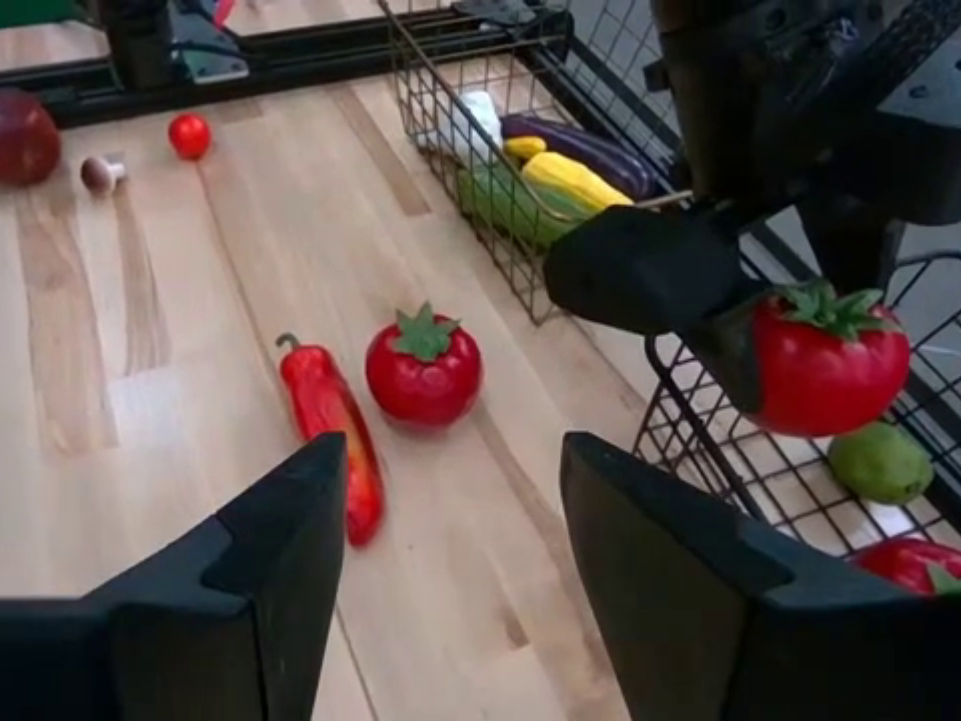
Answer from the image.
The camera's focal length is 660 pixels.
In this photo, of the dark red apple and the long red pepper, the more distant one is the dark red apple.
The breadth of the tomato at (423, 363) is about 67 millimetres.
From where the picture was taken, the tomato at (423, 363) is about 362 millimetres away.
